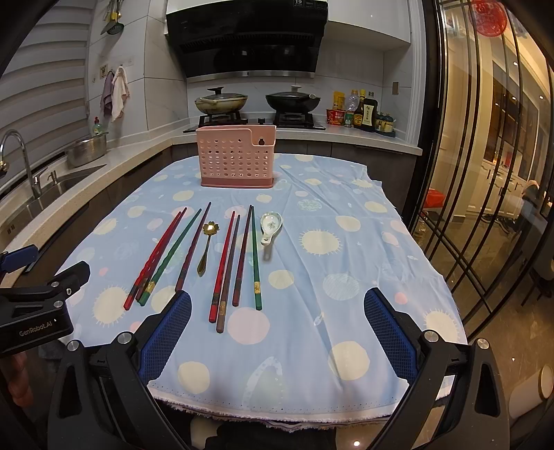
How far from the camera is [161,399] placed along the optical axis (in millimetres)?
134

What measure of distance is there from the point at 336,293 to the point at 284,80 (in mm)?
1480

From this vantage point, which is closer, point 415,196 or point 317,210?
point 317,210

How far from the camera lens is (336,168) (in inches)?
25.81

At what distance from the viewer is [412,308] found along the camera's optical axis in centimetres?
22.9

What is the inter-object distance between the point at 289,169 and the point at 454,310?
1.811 ft

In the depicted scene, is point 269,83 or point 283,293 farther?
point 269,83

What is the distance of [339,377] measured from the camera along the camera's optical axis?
167mm

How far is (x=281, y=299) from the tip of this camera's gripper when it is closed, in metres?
0.128

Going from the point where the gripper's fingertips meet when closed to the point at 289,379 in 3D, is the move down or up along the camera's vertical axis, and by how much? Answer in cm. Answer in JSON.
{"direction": "down", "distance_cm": 10.2}

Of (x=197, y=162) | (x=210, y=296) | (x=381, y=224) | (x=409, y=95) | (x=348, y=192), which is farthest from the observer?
(x=409, y=95)

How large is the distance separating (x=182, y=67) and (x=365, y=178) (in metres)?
1.385

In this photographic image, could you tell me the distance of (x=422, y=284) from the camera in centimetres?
26.3

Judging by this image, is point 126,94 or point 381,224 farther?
point 126,94

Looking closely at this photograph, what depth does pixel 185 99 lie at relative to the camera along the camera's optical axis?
4.063ft

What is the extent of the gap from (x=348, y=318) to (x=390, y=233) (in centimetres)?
21.8

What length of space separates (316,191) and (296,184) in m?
0.060

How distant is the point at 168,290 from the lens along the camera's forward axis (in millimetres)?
247

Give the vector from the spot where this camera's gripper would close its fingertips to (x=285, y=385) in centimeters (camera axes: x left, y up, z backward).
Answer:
(-0.5, -10.5, -3.4)

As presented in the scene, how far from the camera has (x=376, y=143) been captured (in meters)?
0.923

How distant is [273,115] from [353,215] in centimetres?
123.7

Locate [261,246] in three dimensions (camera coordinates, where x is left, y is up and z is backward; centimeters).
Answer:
(2.5, -2.1, -33.2)

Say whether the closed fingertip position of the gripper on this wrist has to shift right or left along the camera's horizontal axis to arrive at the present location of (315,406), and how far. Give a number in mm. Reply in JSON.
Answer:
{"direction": "right", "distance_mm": 32}

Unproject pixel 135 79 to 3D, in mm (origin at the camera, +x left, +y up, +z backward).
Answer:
(724, 778, -695)

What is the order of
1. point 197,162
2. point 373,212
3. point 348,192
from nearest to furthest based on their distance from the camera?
point 373,212, point 348,192, point 197,162

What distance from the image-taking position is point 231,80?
1198 millimetres

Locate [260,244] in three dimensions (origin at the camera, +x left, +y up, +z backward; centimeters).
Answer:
(2.8, -1.8, -33.5)
